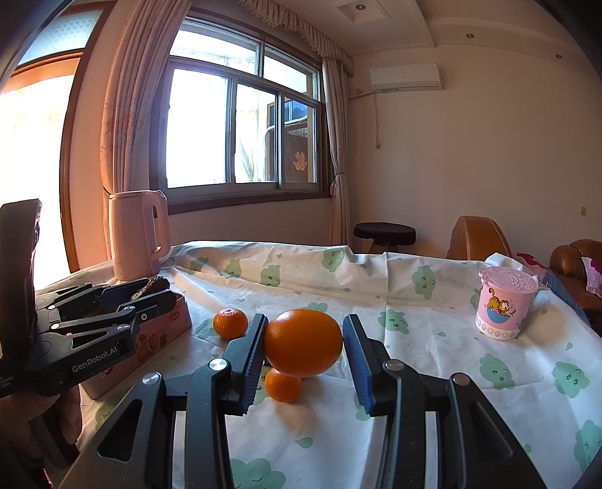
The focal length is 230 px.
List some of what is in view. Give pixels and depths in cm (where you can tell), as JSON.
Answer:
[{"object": "tablecloth", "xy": [415, 340], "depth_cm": 25.5}, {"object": "smaller orange fruit", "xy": [282, 385], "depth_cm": 17.2}, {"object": "tangerine", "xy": [230, 323], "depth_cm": 26.5}, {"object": "pink cartoon cup", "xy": [506, 308]}]

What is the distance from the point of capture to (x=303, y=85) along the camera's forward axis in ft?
7.141

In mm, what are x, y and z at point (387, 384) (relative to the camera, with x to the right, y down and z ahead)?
(29, 46, 63)

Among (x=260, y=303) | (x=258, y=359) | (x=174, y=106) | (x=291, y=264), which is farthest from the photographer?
(x=174, y=106)

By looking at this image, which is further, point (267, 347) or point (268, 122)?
point (268, 122)

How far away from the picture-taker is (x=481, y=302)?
0.258 metres

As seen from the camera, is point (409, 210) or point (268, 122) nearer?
point (268, 122)

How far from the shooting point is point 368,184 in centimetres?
247.9

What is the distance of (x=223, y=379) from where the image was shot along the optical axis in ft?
0.213

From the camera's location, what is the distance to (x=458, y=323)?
0.275 m

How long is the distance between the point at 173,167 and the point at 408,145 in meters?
2.181

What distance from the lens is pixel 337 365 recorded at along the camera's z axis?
0.736ft

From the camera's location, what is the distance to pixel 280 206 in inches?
75.24

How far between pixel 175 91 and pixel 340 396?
5.557 feet

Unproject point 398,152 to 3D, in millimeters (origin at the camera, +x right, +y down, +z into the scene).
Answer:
(1038, -1006, 2202)

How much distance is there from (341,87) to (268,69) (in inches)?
34.04

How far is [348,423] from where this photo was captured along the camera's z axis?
0.485 feet

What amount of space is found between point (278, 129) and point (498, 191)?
85.61 inches
